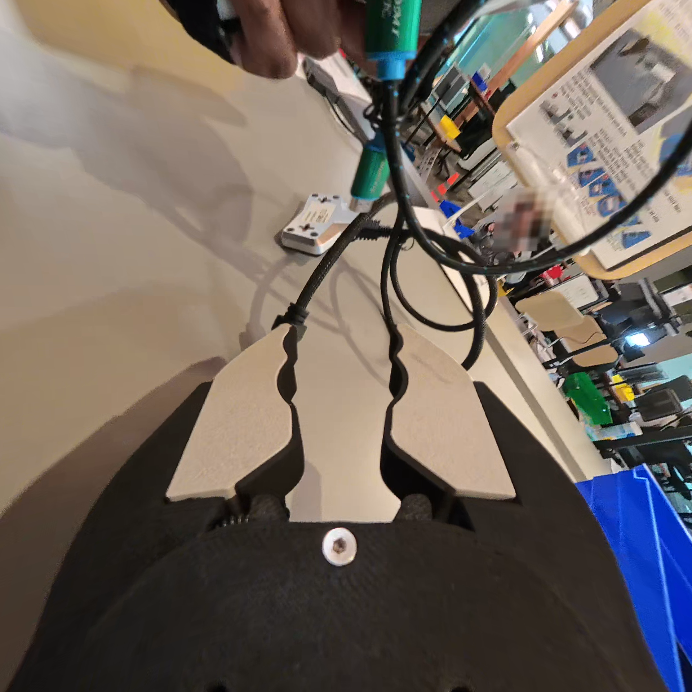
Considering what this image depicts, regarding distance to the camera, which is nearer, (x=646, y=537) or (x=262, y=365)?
(x=262, y=365)

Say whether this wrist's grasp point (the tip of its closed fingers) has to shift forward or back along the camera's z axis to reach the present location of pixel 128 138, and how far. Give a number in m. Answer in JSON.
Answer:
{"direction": "forward", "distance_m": 0.066}

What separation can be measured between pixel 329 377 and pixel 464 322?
300mm

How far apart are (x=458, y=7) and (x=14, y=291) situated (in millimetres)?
217

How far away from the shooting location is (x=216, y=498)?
62 mm

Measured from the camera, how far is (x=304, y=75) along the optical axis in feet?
1.55

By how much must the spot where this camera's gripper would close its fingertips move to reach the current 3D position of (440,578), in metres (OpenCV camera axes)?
(0.016, 0.045, -0.099)

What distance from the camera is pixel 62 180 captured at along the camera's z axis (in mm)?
170

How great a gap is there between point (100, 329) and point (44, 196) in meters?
0.08

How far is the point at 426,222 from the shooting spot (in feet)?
1.72

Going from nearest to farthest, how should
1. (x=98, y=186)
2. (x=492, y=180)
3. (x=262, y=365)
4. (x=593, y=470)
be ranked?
(x=262, y=365) → (x=98, y=186) → (x=593, y=470) → (x=492, y=180)

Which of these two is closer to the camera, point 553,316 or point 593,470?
point 593,470

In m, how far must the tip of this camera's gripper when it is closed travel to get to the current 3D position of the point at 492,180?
2.99

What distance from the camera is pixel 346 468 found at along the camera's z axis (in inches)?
8.11

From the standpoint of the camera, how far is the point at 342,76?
0.59m

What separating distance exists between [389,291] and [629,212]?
0.745 ft

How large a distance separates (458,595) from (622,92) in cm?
64.9

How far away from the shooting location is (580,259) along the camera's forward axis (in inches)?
18.43

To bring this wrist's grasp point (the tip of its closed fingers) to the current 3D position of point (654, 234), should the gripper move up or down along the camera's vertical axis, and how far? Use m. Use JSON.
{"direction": "up", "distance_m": 0.152}

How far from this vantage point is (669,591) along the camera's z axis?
0.33 meters

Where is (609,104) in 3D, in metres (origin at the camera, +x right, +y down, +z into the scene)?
(0.375, -0.344, 0.413)

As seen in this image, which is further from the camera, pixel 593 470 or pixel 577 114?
pixel 593 470

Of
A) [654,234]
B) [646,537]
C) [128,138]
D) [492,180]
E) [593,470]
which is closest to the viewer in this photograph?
[128,138]

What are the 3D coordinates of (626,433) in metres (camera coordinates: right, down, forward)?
(1.776, 0.556, 1.840)

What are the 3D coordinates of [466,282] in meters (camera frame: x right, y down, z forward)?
(0.080, -0.042, 0.191)

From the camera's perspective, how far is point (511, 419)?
0.08m

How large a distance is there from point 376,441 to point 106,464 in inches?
6.67
